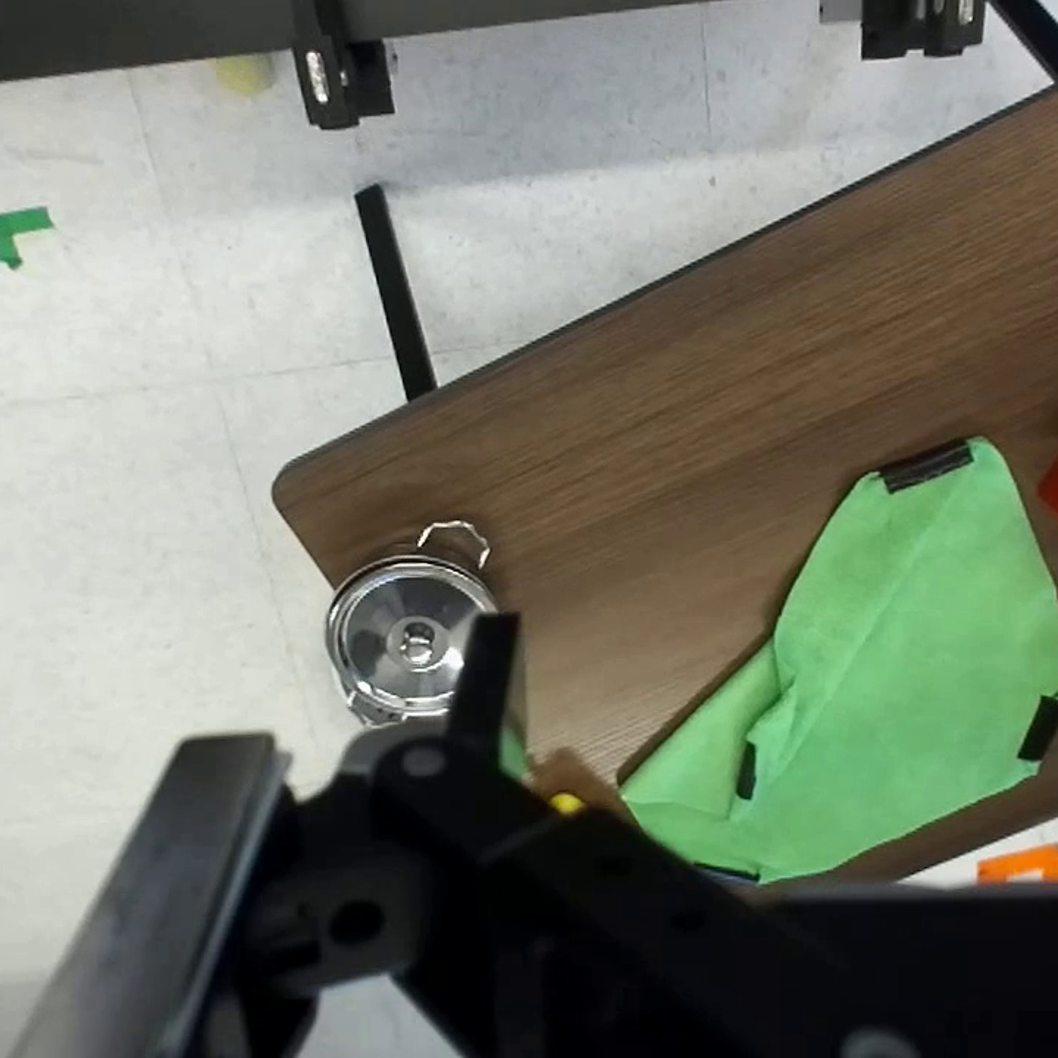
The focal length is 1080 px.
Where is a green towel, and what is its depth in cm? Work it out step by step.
Position in the image: (870, 714)
Opposite edges: (755, 874), (1027, 521)
Size in pixels = sqrt((1027 - 755)^2 + (874 - 521)^2) = 446 px
Physical size ≈ 31.6 cm
Distance from the camera = focal length * physical size / size in pixels = 1080 * 31.6 / 446 = 76.5 cm
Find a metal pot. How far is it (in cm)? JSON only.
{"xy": [407, 607], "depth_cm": 61.2}
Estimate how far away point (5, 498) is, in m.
1.425
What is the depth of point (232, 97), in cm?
122.2
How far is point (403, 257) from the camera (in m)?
1.306
